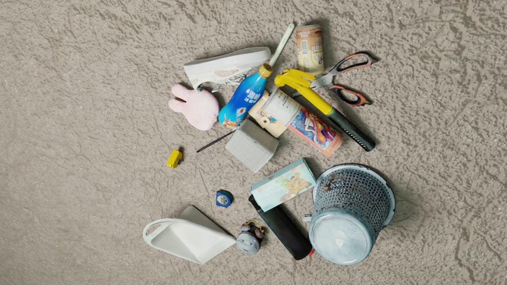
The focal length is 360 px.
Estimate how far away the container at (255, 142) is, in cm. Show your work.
Opposite edges: (234, 131), (269, 159)
Actual span parallel to the image plane ≈ 12.4 cm
Apparent span = √((269 − 234)² + (159 − 131)²) = 45 px
Distance = focal length × actual span ÷ apparent span = 360 × 12.4 ÷ 45 = 99.2 cm
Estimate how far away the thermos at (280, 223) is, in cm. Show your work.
Opposite edges: (252, 194), (303, 258)
Actual span parallel to the image plane ≈ 24.7 cm
Apparent span = √((303 − 252)² + (258 − 194)²) = 82 px
Distance = focal length × actual span ÷ apparent span = 360 × 24.7 ÷ 82 = 108.4 cm
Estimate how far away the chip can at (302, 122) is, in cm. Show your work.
Opposite edges: (268, 98), (338, 148)
Actual span parallel to the image plane ≈ 21.9 cm
Apparent span = √((338 − 268)² + (148 − 98)²) = 86 px
Distance = focal length × actual span ÷ apparent span = 360 × 21.9 ÷ 86 = 91.7 cm
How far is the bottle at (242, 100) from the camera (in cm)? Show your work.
Opposite edges: (269, 64), (223, 126)
Actual span parallel to the image plane ≈ 19.9 cm
Apparent span = √((269 − 223)² + (126 − 64)²) = 77 px
Distance = focal length × actual span ÷ apparent span = 360 × 19.9 ÷ 77 = 93.0 cm
